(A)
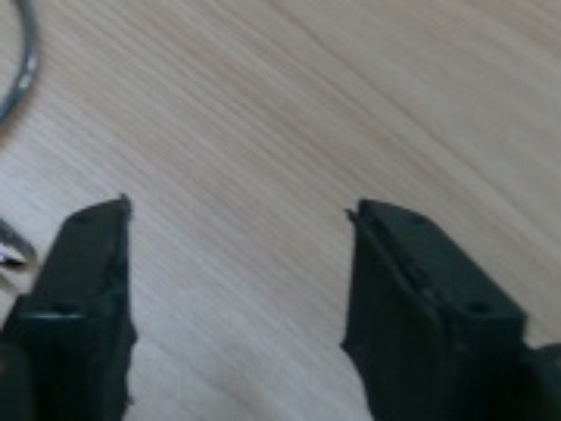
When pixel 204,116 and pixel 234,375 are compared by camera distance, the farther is pixel 204,116.
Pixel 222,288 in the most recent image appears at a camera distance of sixteen centimetres.
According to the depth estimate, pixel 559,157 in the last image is nineteen centimetres from the camera.
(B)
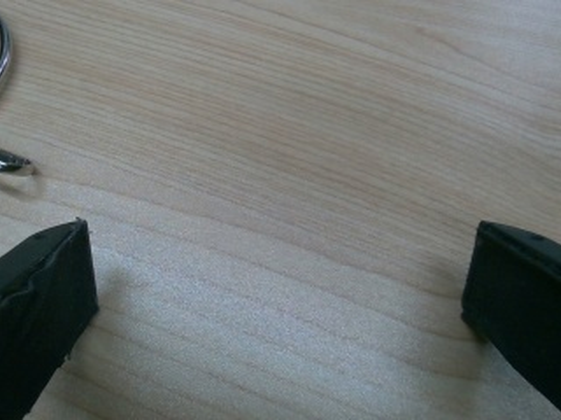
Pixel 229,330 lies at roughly nine centimetres from the camera.
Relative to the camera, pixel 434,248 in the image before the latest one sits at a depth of nine centimetres.
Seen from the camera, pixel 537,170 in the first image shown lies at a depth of nineteen centimetres.
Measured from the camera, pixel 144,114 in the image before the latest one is seventeen centimetres away.
